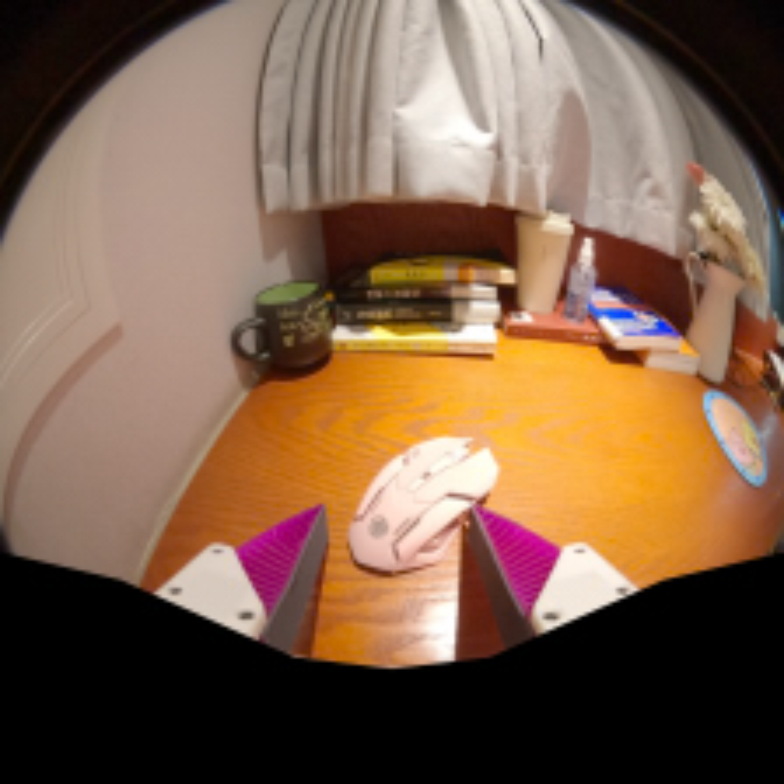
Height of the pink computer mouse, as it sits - 3.7 cm
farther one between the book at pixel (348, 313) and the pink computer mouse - The book
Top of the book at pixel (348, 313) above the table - 5.2 cm
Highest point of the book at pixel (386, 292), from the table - 7.4 cm
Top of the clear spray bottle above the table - 14.7 cm
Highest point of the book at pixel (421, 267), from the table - 9.5 cm
